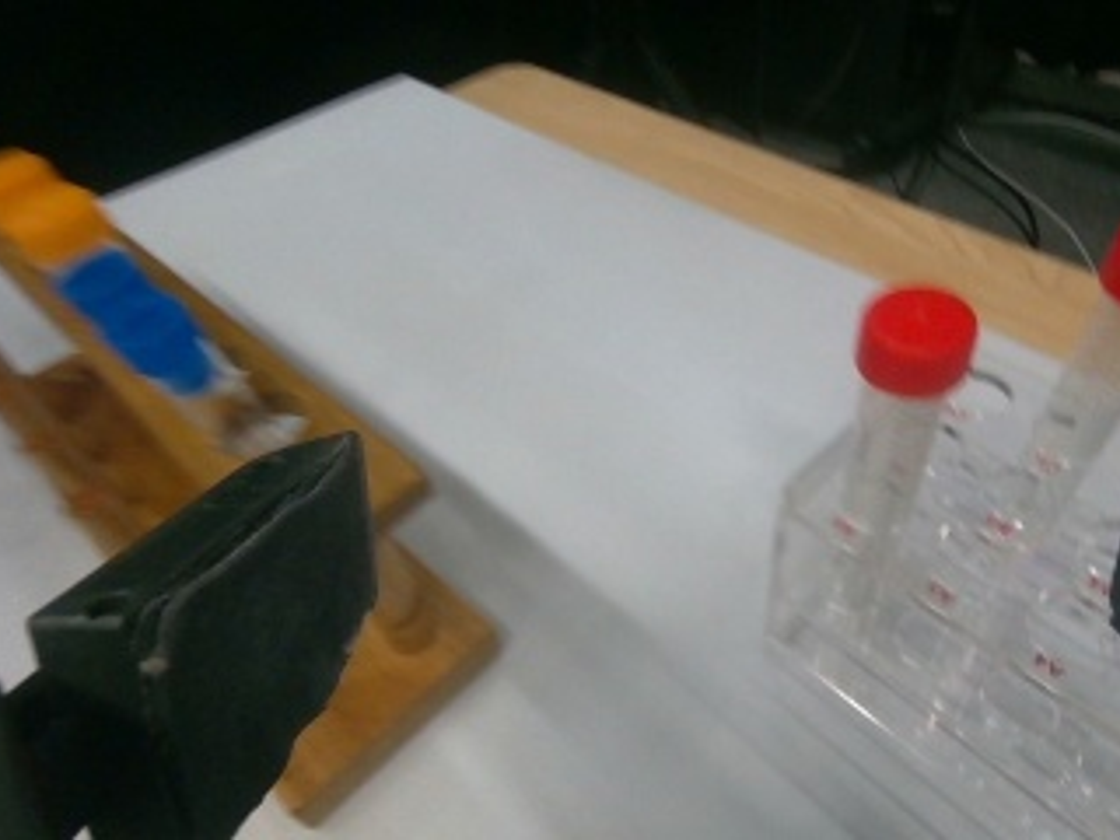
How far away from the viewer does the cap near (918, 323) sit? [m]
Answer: Approximately 0.14 metres.
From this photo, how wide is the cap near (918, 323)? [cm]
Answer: Approximately 2 centimetres.
